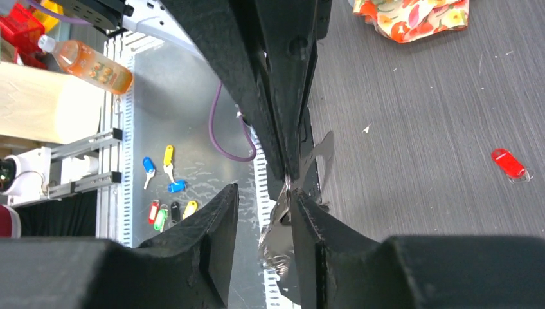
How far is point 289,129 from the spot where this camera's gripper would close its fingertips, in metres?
0.04

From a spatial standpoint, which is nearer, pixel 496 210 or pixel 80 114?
pixel 496 210

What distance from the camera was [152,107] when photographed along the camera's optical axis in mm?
715

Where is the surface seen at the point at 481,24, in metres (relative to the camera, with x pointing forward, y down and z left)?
(0.462, -0.225, -0.358)

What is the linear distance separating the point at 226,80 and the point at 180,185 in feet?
1.79

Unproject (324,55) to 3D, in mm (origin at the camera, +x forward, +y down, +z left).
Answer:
(561, -207, -112)

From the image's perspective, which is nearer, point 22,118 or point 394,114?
point 394,114

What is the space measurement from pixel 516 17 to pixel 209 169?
2.001 feet

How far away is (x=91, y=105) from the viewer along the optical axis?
4.529ft

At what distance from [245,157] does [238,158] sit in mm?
14

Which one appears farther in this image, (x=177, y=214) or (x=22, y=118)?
(x=22, y=118)

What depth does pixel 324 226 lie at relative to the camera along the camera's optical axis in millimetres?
88

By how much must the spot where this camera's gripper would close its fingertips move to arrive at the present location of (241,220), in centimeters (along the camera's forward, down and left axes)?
(41.3, 10.8, 5.2)

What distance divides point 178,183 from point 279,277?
0.30 metres

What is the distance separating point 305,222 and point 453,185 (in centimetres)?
44.3

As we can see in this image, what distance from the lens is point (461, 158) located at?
43.9 centimetres

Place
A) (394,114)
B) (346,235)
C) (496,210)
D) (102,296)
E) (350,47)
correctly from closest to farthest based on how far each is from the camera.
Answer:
(102,296) < (346,235) < (496,210) < (394,114) < (350,47)

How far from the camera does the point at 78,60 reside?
2.052 feet

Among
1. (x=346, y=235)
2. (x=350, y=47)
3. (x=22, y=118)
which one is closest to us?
(x=346, y=235)

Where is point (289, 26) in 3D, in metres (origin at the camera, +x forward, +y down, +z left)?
(0.099, -0.047, -0.007)

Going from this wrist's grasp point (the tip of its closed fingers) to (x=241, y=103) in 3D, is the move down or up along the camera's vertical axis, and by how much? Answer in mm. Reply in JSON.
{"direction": "up", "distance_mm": 43}

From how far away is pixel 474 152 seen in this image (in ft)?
1.42

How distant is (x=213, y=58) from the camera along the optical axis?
109 mm

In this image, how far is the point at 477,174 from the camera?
1.402 feet

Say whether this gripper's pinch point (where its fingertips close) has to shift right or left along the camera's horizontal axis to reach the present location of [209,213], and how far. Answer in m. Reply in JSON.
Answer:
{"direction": "left", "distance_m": 0.019}

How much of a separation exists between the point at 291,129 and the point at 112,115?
77.9 centimetres

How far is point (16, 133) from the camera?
134.3 cm
